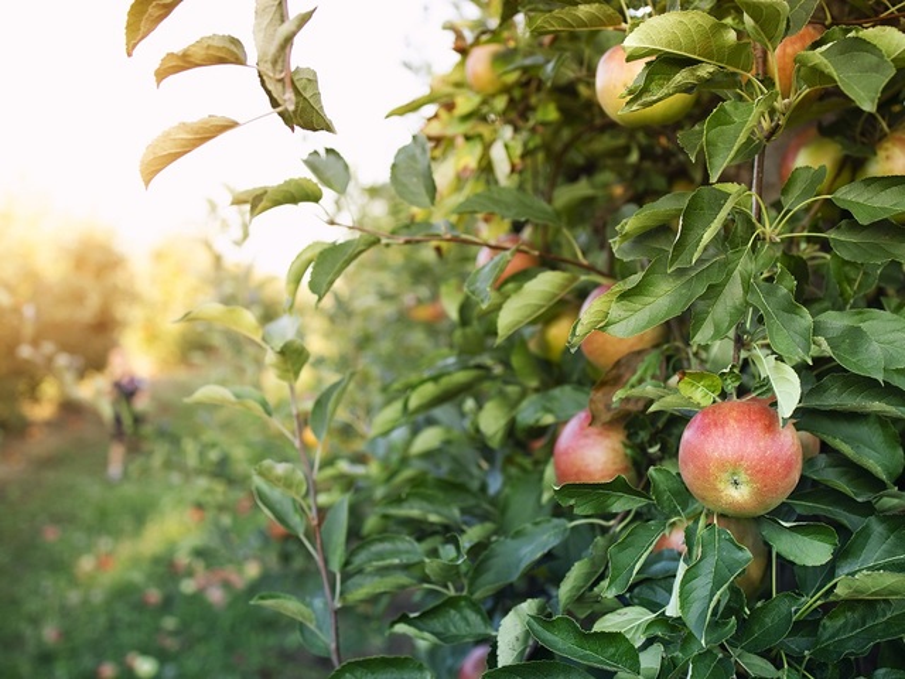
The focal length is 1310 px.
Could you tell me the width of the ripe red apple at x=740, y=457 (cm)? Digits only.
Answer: 7.4
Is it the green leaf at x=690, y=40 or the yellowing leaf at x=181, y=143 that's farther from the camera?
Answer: yellowing leaf
